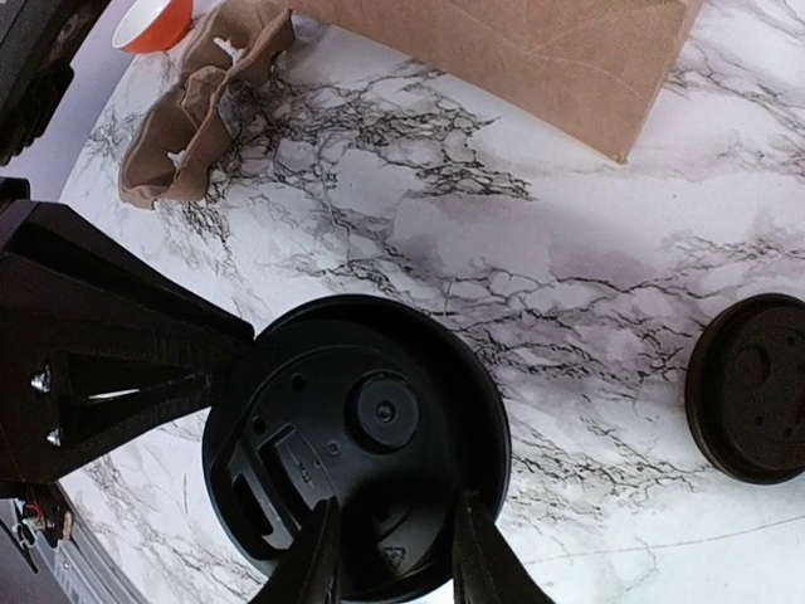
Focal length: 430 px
- After a left-right flip of the image, is the black lid seen at (745, 390) to the right or left of the marble seen at (379, 176)?
- left
- If you stood facing the lens, would the marble seen at (379, 176) be on your right compared to the black lid seen at (745, 390)?
- yes
- With equal real widths, which would appear wider in the image: the marble seen at (379, 176) or the black lid seen at (745, 390)?
- the black lid
- A laser rangefinder at the camera fires one pulse that strikes both the marble seen at (379, 176) and the black lid seen at (745, 390). Does the reflection off the marble seen at (379, 176) come back later?
- yes
